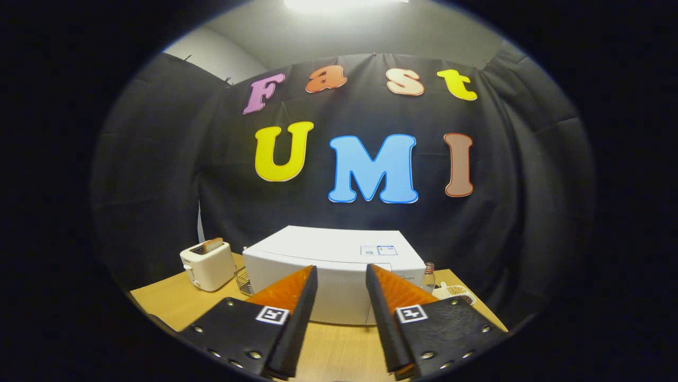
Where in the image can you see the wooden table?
(175, 302)

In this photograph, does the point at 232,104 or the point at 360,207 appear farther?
the point at 232,104

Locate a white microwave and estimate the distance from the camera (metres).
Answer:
[333,265], 0.288 metres

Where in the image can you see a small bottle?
(429, 273)

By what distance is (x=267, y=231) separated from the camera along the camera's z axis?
771 mm

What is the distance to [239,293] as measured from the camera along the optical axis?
438mm

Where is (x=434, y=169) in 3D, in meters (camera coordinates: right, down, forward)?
(0.356, -0.128, 0.611)

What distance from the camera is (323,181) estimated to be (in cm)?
71.1

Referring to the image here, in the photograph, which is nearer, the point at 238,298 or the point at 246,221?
the point at 238,298

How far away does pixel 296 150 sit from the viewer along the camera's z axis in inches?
28.86

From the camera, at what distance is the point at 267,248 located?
0.344m

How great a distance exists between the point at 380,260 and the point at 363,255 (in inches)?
1.61

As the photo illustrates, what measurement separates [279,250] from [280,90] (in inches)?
38.04

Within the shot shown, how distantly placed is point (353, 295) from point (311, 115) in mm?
815

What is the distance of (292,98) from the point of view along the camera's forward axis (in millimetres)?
753

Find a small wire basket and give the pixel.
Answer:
[243, 282]

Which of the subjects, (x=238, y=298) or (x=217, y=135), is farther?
(x=217, y=135)

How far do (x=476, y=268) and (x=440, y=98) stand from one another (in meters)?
0.929

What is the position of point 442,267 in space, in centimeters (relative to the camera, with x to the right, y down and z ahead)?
(43.2, 34.6, 61.3)

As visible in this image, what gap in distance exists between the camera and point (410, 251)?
1.147ft

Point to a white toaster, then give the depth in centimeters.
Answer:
(207, 264), 41.3 centimeters

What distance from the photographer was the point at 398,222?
2.137ft
